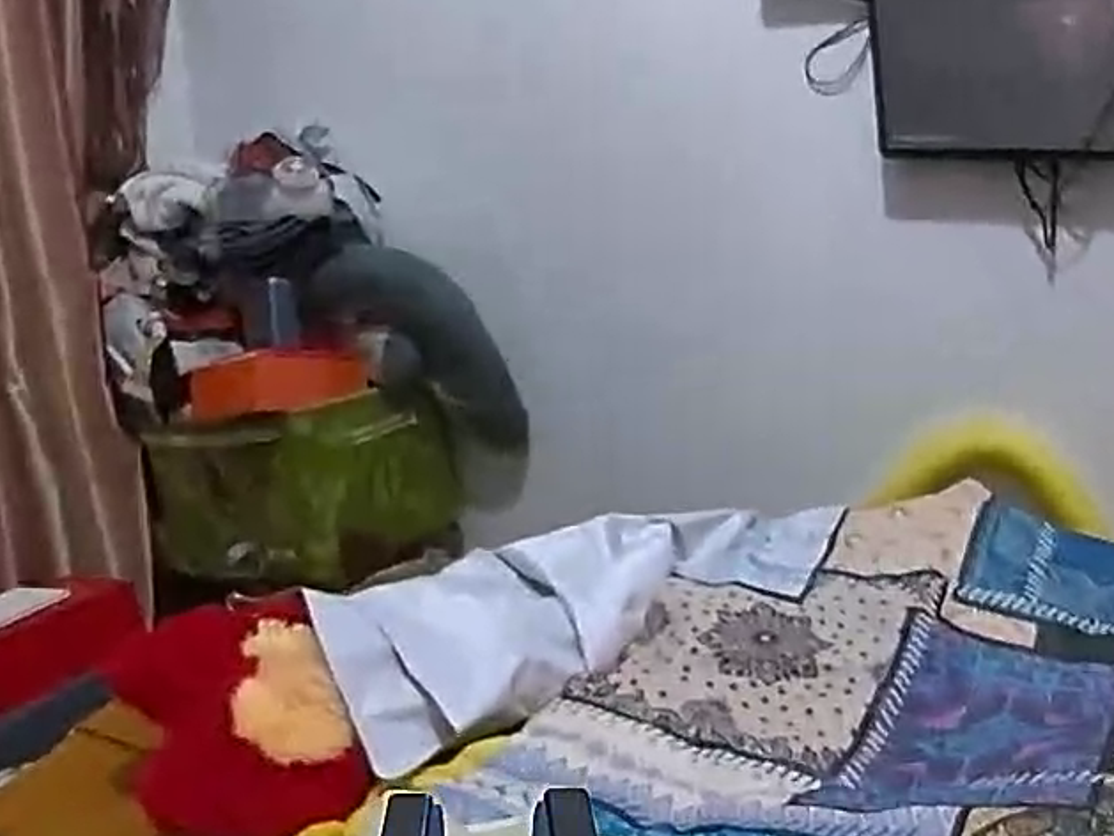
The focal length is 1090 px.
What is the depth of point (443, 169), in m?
2.04
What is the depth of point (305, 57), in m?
2.13
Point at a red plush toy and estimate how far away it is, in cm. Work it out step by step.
Pixel: (257, 760)
Edges: (142, 764), (336, 686)
Size in the image = sqrt((336 - 142)**2 + (764 - 686)**2) = 209 px
Real size ~ 17.0 cm
Depth = focal length * real size / size in the image = 1090 * 17.0 / 209 = 88.7 cm
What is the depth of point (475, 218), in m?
2.03
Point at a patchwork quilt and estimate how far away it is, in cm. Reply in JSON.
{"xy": [1102, 824], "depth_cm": 55.5}
